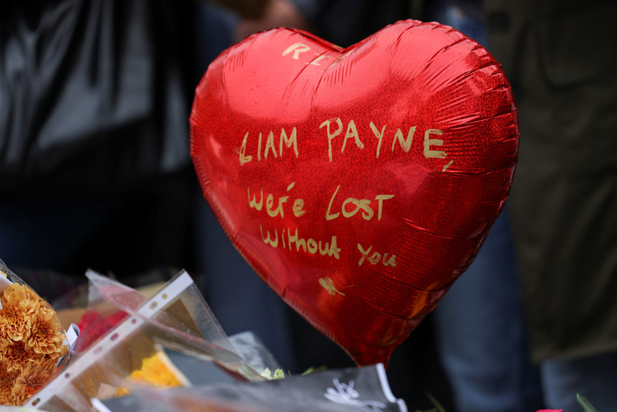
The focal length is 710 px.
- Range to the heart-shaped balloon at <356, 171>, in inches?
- 34 inches.
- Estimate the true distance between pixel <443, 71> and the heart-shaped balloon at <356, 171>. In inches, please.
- 6 inches.
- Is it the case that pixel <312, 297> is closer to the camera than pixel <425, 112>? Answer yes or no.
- No.
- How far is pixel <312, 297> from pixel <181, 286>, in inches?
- 8 inches.
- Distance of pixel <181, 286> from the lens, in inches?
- 35 inches.
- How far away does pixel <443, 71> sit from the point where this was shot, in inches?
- 32 inches.
